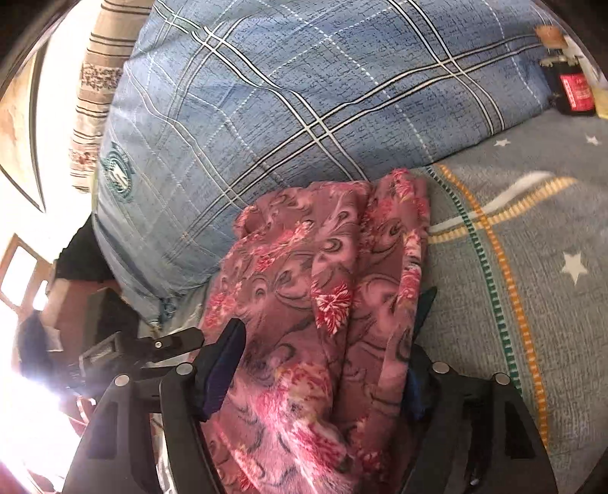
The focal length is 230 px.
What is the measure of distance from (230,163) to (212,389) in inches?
9.76

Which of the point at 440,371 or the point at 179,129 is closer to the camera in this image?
the point at 440,371

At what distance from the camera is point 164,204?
0.349 m

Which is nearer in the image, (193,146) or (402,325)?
(402,325)

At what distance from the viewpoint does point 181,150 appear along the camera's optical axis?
0.885ft

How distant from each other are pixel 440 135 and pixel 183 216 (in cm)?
36.9

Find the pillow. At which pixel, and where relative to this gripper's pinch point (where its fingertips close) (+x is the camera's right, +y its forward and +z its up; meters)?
[304, 95], offset (-0.002, 0.047, 0.185)

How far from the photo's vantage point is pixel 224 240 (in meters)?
0.341

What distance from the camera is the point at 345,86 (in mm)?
157

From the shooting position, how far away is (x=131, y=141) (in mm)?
287

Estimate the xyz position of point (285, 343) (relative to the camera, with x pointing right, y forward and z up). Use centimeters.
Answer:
(-0.9, 10.8, -4.2)

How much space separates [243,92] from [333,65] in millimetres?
98

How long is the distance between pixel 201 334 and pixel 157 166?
0.976 ft

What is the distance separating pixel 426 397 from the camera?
0.198 ft

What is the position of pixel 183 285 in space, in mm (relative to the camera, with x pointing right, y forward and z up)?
(-279, 483, -64)

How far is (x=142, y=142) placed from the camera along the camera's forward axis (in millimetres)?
282

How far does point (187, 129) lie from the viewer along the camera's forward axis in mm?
244

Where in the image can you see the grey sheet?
[532,266]

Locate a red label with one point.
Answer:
[573,91]

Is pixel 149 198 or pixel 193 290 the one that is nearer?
pixel 149 198
